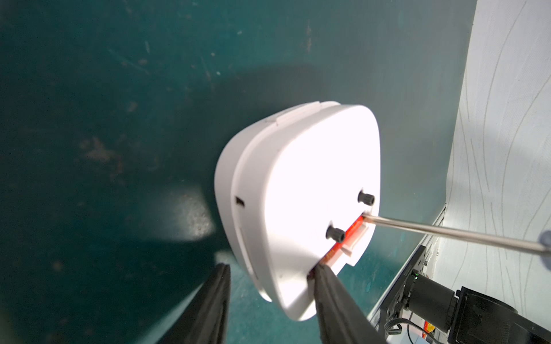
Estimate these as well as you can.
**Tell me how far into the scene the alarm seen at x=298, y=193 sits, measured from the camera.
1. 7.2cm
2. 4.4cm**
1.

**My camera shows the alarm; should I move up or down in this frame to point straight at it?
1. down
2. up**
2.

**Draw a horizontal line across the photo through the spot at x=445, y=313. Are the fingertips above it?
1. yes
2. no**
1.

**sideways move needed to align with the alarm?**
Right 0.9cm.

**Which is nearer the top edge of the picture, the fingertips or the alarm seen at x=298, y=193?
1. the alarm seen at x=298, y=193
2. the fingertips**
1.

